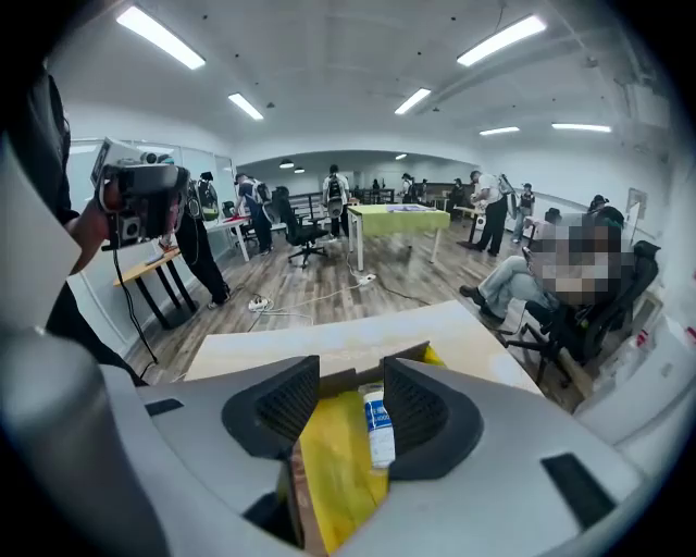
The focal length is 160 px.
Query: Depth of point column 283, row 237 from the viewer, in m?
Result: 3.798 m
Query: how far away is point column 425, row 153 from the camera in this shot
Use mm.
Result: 4065 mm
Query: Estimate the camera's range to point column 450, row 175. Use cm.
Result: 483.7 cm
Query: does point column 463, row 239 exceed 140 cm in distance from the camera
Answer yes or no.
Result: yes
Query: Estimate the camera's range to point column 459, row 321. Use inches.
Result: 12.3 in
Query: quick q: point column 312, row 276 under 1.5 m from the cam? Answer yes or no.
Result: no
